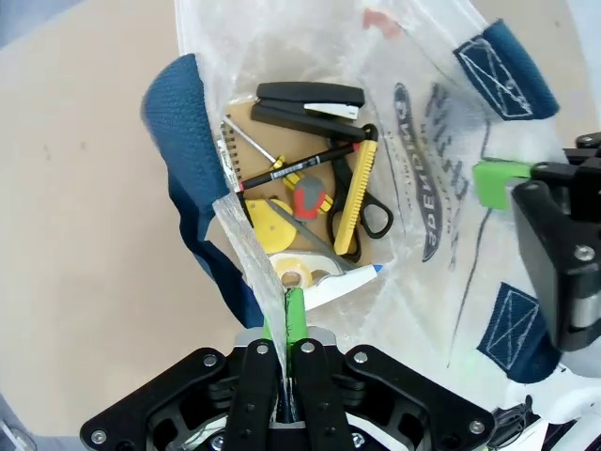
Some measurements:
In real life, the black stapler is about 10.9cm long.
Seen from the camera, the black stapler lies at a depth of 35.3cm.
